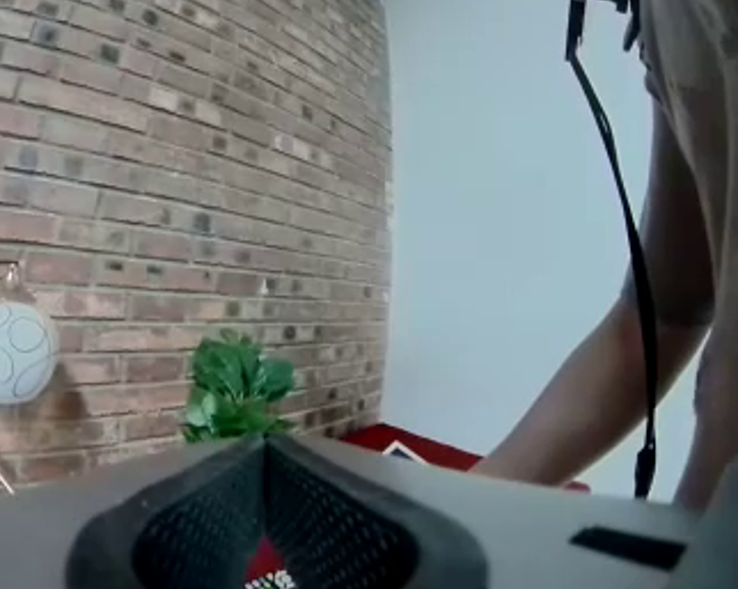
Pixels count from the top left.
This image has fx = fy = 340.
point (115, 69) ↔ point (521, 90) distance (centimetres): 112
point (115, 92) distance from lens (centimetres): 45
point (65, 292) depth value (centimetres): 42
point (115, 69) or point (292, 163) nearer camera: point (115, 69)
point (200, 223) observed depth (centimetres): 62
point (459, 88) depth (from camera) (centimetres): 109
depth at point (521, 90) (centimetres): 100
